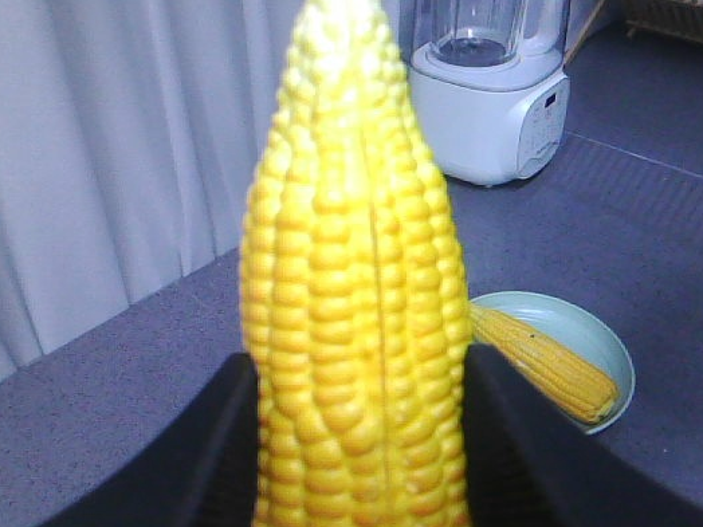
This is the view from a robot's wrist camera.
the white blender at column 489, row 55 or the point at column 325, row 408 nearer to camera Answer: point at column 325, row 408
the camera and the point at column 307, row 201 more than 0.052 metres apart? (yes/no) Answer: Yes.
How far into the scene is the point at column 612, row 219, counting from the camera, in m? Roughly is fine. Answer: 0.86
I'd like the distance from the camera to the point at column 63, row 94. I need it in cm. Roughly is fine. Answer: 58
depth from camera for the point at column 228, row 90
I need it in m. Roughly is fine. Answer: 0.72
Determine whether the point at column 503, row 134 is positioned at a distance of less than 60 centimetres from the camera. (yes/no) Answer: No.
